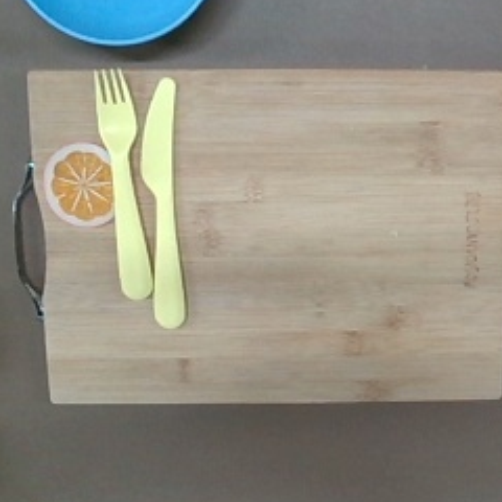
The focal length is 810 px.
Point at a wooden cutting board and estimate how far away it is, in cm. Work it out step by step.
Pixel: (344, 195)
Edge pixels: (274, 72), (274, 400)
Apparent span = 400 − 72 = 328 px
True span ≈ 23.3 cm
Distance = focal length × true span / apparent span = 810 × 23.3 / 328 = 57.5 cm
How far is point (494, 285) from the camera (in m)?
0.579
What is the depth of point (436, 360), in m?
0.586
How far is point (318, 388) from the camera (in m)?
0.585
